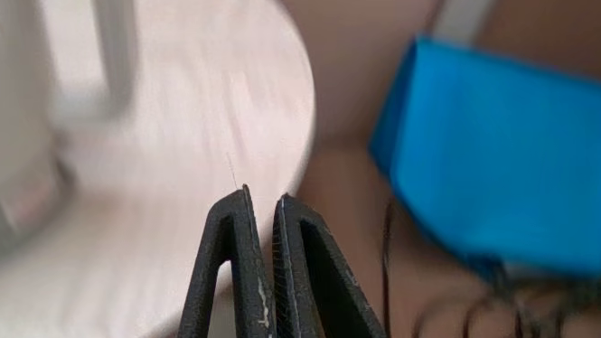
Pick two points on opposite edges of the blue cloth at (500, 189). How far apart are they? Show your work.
Real span ≈ 24.3 cm
Endpoints: (483, 260), (532, 66)
Apparent span = √((532 - 483)² + (260 - 66)²) = 200 px
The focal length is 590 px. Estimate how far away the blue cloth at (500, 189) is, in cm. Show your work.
Depth = focal length · real span / apparent span = 590 · 24.3 / 200 = 71.7 cm
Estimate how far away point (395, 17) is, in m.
0.76
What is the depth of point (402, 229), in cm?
72.9
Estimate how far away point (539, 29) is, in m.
0.69
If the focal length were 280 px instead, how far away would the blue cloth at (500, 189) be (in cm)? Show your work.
Depth = focal length · real span / apparent span = 280 · 24.3 / 200 = 34.0 cm
